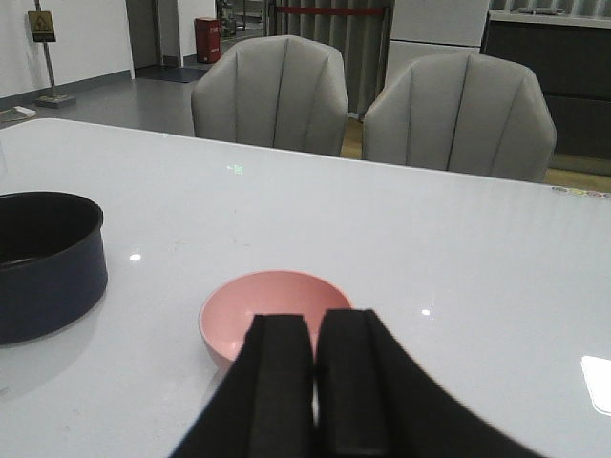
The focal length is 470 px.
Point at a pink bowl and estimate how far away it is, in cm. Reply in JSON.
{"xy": [270, 291], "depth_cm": 45.3}
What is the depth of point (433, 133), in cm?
129.8
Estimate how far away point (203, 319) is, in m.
0.404
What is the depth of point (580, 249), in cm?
64.9
